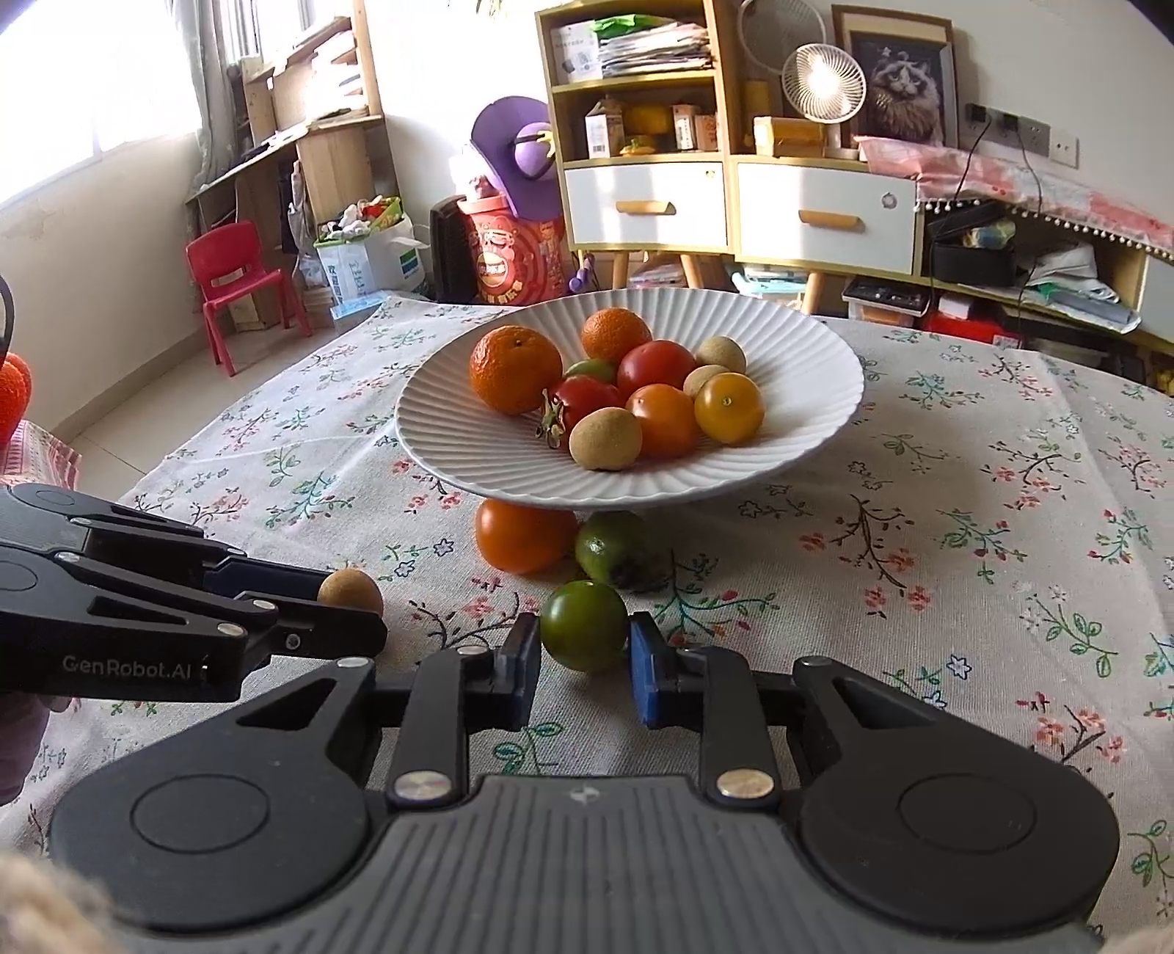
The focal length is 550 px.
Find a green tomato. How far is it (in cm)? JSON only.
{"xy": [584, 624], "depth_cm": 13.6}
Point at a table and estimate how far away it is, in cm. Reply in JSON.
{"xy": [954, 588], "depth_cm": 15.9}
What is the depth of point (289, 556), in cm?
22.7
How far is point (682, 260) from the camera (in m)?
1.151
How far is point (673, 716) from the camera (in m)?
0.095
